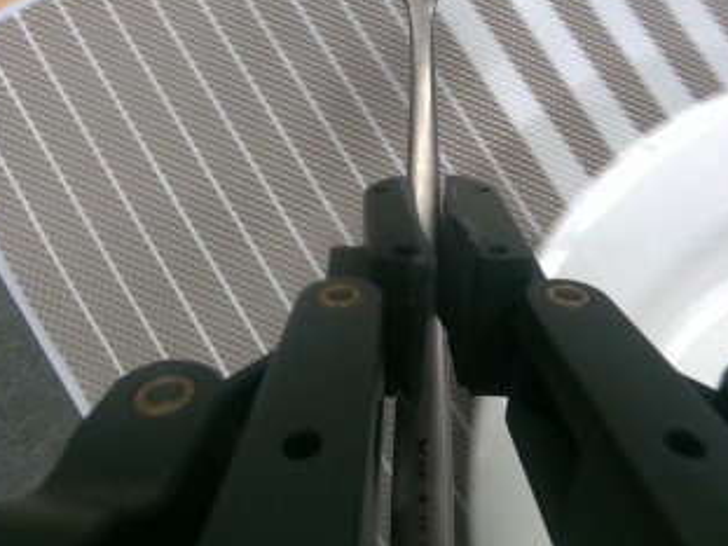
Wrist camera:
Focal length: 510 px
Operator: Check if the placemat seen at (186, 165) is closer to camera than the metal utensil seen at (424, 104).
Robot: Nope
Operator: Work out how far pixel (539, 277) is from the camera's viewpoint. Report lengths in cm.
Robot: 8.3 cm
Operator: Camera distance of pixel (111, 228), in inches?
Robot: 5.8 in
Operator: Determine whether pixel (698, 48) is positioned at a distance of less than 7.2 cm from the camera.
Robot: Nope
